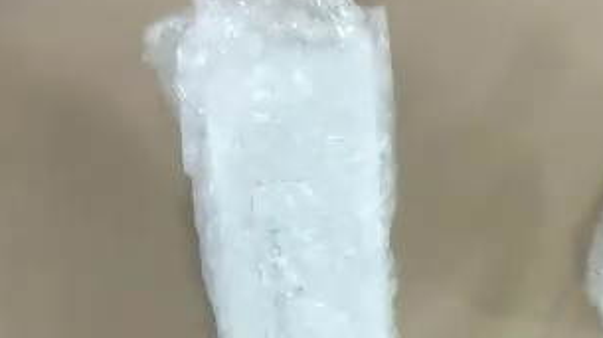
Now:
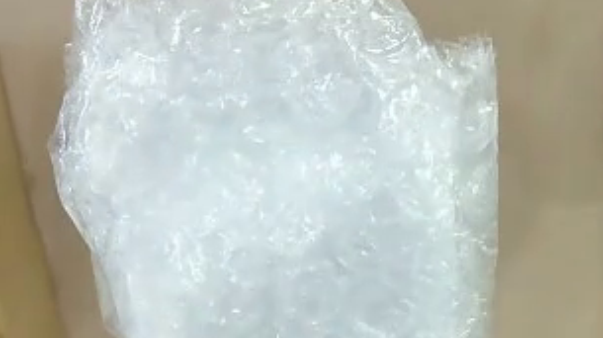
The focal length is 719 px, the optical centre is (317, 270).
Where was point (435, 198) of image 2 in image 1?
moved
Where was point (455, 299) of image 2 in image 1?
moved
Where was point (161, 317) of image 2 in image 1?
moved
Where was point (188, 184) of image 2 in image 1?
moved
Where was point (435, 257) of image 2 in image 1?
moved
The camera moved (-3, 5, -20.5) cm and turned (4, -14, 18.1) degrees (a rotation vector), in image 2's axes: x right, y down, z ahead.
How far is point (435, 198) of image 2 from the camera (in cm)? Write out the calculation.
Same point in image 1: it moved, so can't triangulate
Depth by eye: about 9.2 cm
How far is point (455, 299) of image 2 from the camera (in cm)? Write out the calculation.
Same point in image 1: it moved, so can't triangulate
Depth by eye: about 9.7 cm
